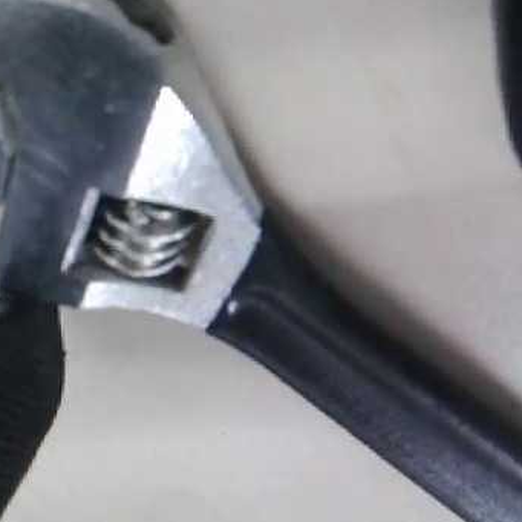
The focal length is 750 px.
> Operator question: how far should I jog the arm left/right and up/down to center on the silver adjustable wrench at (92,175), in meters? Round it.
0.04 m left, then 0.04 m up.
